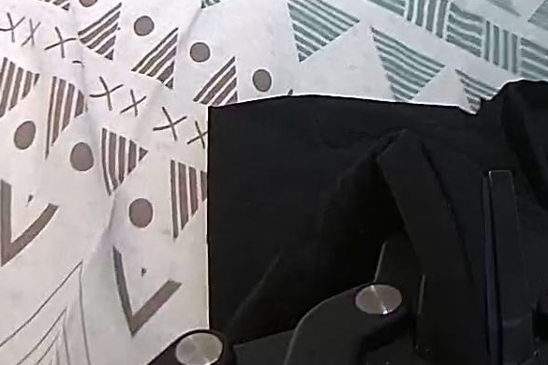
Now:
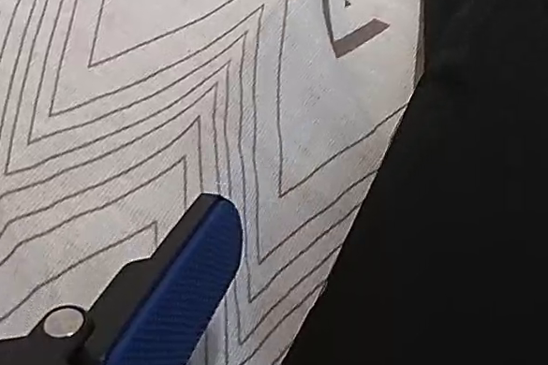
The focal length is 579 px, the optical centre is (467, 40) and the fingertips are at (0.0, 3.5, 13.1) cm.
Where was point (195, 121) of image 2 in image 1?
out of view
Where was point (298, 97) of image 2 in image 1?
out of view
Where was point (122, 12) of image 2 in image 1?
out of view
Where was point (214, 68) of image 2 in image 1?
out of view
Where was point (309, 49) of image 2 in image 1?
[106, 338]
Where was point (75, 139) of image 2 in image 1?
out of view
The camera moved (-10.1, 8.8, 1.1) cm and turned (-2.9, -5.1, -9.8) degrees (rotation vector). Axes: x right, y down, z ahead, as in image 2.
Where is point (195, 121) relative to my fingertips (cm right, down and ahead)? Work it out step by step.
Match in image 1: out of view, so can't triangulate
Estimated depth ≈ 16.3 cm
Right of the camera ≈ -8.4 cm
Down from the camera ≈ 2.5 cm
From the fingertips = (right, down, depth) − fingertips = (-8.4, 2.5, 16.3) − (0.0, 3.5, 13.1) = (-8.4, -1.0, 3.2) cm
Between the fingers? no
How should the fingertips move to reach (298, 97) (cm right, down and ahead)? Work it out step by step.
Match in image 1: out of view, so can't triangulate
Estimated depth ≈ 19.1 cm
Right of the camera ≈ -5.8 cm
Down from the camera ≈ 2.0 cm
From the fingertips = (right, down, depth) − fingertips = (-5.8, 2.0, 19.1) − (0.0, 3.5, 13.1) = (-5.8, -1.5, 6.0) cm
Between the fingers? no
